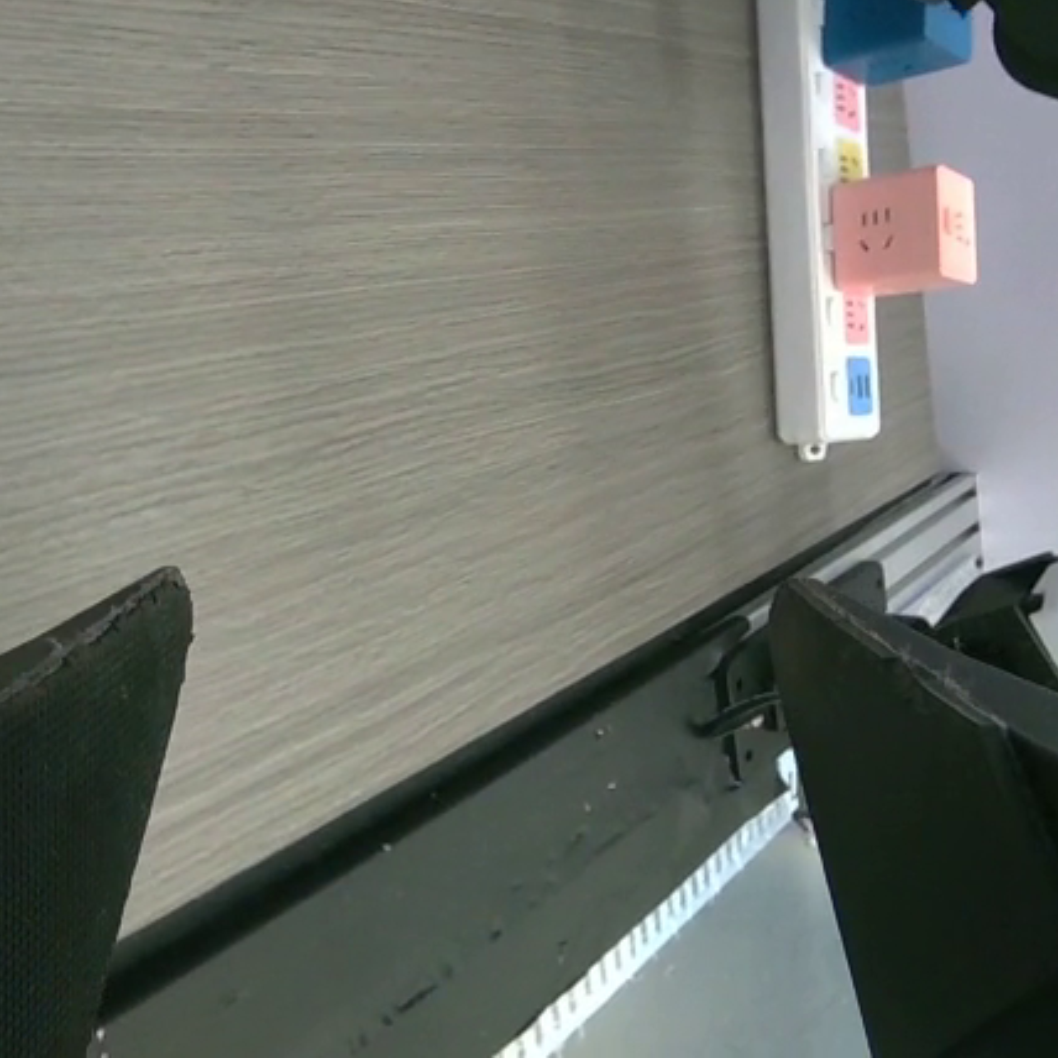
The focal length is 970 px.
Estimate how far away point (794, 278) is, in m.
0.541
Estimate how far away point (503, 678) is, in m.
0.391
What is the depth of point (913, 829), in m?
0.098
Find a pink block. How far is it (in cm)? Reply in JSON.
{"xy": [905, 223], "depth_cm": 51.8}
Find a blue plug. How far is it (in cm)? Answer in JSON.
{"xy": [883, 38], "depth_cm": 51.3}
